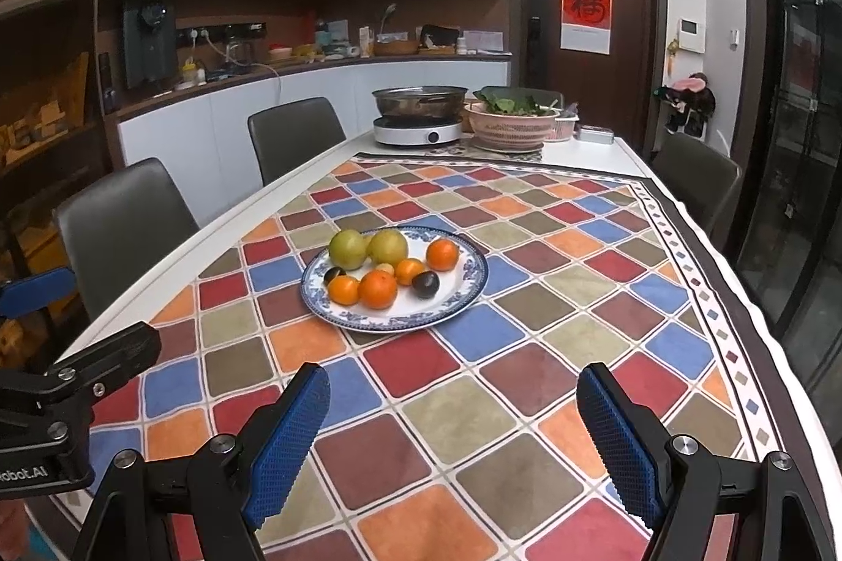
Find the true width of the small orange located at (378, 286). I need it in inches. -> 1.6in
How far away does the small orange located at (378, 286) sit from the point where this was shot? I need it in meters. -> Somewhere near 0.382m.
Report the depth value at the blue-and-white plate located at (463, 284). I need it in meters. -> That's 0.424m.
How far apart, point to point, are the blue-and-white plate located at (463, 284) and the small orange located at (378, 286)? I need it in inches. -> Close to 3.8in.
